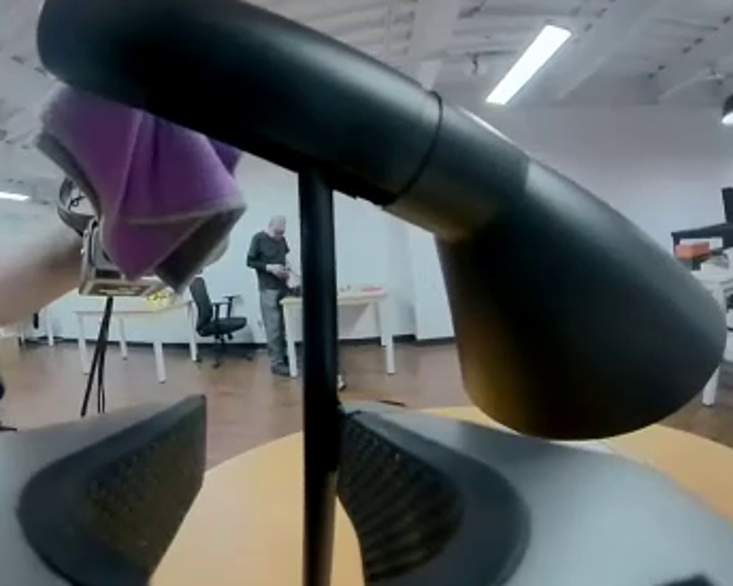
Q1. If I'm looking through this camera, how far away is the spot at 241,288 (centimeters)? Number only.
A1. 355.0

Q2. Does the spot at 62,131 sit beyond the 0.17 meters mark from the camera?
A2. No.

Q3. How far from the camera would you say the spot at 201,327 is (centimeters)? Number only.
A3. 315.0

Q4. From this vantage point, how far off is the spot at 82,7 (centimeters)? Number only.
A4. 4.1

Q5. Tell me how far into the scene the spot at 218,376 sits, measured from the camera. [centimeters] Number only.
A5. 281.7

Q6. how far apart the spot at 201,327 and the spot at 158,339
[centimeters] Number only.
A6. 55.2

